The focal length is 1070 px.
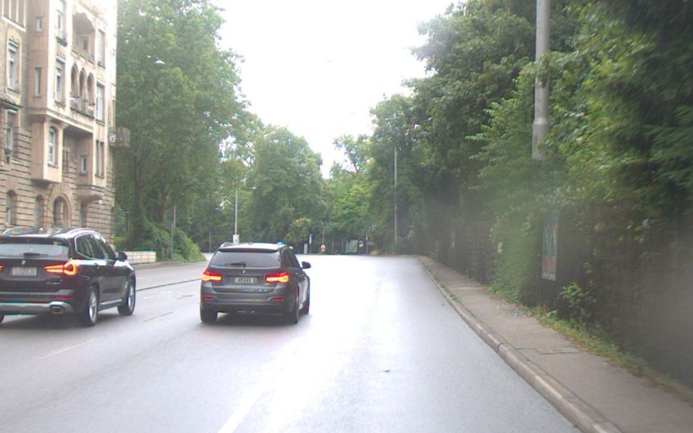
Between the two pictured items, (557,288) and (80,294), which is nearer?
(80,294)

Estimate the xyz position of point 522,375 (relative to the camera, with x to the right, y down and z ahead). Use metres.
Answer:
(2.05, 1.77, 12.37)

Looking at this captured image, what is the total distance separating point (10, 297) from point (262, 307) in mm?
4113

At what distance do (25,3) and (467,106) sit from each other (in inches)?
1146

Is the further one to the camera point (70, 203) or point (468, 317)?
point (70, 203)

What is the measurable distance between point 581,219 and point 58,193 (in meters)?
50.2

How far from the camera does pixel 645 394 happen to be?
9683 millimetres

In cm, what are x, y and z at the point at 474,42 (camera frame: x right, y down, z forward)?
(463, -597, 3851)

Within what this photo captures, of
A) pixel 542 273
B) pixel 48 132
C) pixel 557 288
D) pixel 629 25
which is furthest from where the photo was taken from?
pixel 48 132

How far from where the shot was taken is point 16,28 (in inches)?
2222

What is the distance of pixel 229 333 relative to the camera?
17681 mm

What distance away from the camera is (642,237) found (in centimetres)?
1240

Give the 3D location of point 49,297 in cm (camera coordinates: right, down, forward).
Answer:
(-476, 125, 1749)

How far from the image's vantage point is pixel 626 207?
13445mm

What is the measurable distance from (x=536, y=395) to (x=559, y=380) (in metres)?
0.37

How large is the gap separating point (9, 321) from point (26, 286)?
60cm

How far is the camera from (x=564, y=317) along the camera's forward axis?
1838cm

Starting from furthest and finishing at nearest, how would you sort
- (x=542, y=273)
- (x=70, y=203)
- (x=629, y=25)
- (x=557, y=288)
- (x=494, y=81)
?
(x=70, y=203)
(x=494, y=81)
(x=542, y=273)
(x=557, y=288)
(x=629, y=25)

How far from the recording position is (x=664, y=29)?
904 centimetres

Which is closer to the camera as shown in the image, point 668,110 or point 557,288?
point 668,110

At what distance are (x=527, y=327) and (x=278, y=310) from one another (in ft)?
14.4

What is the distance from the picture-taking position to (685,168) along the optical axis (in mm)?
8933

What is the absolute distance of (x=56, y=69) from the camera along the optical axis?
59.3m
